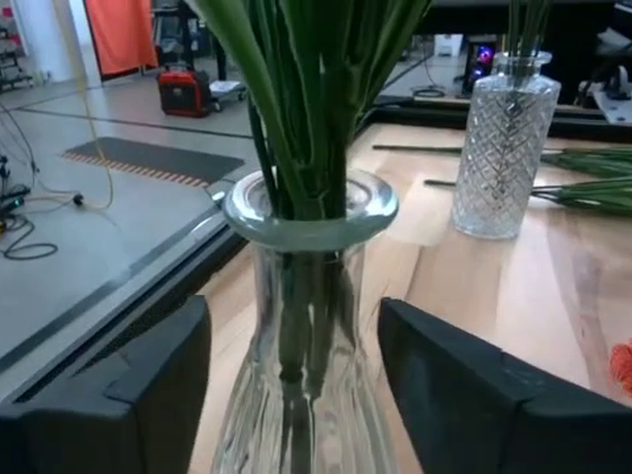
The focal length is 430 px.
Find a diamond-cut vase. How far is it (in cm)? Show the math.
Location: (515, 94)
Opposite edges: (475, 236), (526, 58)
Span in the image = √((526 − 475)² + (236 − 58)²) = 185 px
Physical span ≈ 13.2 cm
Distance from the camera = focal length × physical span / span in the image = 430 × 13.2 / 185 = 30.7 cm
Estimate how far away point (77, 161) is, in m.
3.122
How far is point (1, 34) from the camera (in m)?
5.007
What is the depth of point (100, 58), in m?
5.072
